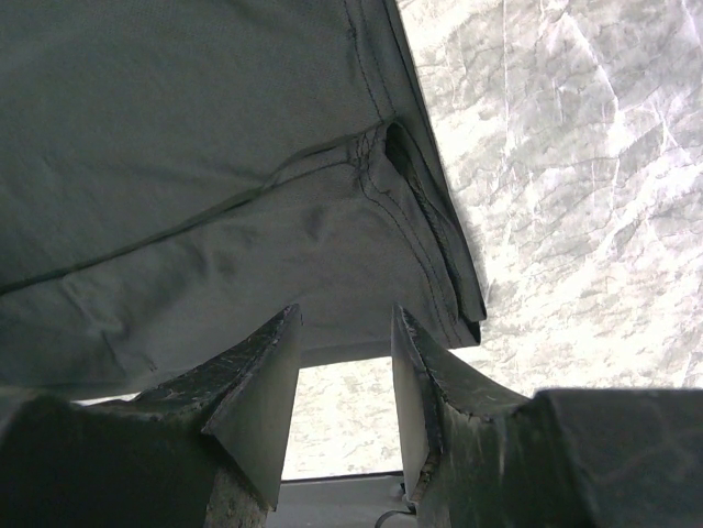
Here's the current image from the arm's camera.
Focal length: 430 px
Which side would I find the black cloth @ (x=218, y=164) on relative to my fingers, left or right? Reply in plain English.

Pretty sure it's left.

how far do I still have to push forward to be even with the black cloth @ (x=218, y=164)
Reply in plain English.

About 0.109 m, forward only.

